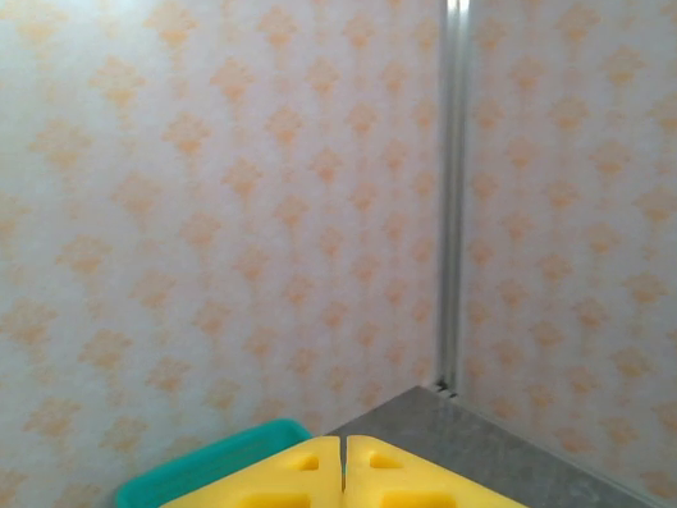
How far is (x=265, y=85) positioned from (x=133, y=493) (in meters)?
0.555

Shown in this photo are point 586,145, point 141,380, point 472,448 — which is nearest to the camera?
point 141,380

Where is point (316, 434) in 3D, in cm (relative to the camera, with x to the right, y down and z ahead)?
(-3.8, 31.6, 86.6)

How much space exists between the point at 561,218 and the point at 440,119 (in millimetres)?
270

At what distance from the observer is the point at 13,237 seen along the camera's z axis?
1.720 ft

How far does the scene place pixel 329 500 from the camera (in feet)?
0.219

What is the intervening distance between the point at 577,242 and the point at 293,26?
53.2cm

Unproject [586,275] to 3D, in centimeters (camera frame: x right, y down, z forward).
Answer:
(39.1, 3.5, 78.9)

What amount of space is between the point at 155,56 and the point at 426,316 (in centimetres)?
66.6

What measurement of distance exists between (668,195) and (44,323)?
80.1 cm

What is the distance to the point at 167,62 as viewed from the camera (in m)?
0.589

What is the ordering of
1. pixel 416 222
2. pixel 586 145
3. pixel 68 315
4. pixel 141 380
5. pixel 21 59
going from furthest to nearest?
pixel 416 222 > pixel 586 145 > pixel 141 380 > pixel 68 315 > pixel 21 59

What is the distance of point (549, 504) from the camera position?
0.702 metres

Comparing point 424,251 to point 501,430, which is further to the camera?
point 424,251

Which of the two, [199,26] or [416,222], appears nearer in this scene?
[199,26]

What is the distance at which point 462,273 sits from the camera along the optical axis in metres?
0.975

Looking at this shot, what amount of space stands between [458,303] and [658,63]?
0.512 m

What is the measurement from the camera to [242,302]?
0.719 metres

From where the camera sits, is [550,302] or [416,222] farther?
[416,222]

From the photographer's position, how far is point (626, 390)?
2.549ft

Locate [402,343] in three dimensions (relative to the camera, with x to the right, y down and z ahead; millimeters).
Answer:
(124, 173, 965)

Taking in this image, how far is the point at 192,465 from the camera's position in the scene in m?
0.671

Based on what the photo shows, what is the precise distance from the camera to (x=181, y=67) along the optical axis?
60.1 centimetres
